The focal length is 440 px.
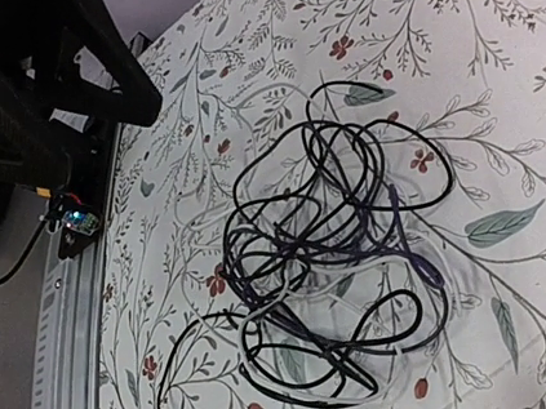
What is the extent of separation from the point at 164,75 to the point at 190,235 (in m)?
0.216

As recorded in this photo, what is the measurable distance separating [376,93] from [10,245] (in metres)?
0.586

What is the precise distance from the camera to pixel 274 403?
0.636 ft

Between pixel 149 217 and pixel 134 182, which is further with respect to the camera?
pixel 134 182

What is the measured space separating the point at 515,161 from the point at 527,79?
0.144 ft

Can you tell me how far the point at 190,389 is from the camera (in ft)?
0.762

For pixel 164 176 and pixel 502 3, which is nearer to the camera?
pixel 502 3

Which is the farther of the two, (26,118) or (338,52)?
(338,52)

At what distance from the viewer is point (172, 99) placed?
1.281 feet

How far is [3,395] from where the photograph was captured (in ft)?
1.358

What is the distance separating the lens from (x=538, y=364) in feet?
0.422

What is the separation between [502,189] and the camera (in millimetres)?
165

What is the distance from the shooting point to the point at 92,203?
1.295ft

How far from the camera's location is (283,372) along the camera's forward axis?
198 mm

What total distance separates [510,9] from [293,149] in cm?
14.7

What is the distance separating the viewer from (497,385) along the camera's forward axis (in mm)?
136

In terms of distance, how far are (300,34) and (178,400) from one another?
10.16 inches

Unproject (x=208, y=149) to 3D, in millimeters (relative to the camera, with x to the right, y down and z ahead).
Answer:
(-47, -40, 317)

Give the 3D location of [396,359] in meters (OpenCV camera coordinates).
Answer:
(0.050, 0.062, 0.166)

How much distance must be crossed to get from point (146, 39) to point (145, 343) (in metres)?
0.438

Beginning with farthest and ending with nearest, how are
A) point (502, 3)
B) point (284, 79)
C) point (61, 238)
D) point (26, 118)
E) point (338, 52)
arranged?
point (61, 238)
point (284, 79)
point (338, 52)
point (502, 3)
point (26, 118)

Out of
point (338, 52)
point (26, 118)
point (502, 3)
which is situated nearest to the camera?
point (26, 118)

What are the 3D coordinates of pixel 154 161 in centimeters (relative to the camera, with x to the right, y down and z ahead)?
(-10.0, -3.6, 36.3)
